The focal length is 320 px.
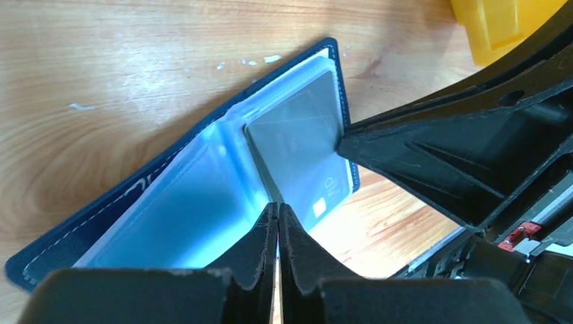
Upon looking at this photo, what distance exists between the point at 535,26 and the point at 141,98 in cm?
23.5

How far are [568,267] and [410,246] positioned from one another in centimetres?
17.8

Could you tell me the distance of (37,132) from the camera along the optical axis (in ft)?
0.326

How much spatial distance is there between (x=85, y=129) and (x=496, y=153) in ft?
0.531

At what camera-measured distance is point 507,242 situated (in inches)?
5.76

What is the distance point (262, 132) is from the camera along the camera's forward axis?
144mm

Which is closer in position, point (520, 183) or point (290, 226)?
point (290, 226)

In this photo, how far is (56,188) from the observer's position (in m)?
0.107

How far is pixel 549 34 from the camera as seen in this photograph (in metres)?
0.136

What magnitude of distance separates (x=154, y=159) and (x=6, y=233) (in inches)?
2.05

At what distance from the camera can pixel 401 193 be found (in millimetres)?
276

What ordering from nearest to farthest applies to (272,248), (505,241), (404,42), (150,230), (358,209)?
(272,248), (150,230), (505,241), (404,42), (358,209)

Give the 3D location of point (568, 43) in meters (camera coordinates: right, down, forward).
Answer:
(0.110, -0.046, 0.129)

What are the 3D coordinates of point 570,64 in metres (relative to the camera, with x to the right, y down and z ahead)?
(0.097, -0.033, 0.113)

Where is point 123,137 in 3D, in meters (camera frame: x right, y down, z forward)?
(-0.059, -0.009, 0.116)

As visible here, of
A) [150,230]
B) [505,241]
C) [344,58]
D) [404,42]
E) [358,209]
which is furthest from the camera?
[358,209]

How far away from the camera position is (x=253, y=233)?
104 millimetres

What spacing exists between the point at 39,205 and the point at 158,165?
4.1cm

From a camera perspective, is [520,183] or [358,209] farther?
[358,209]

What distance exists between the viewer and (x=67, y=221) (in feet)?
0.362

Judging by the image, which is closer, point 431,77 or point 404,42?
point 404,42

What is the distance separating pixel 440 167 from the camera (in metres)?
0.154
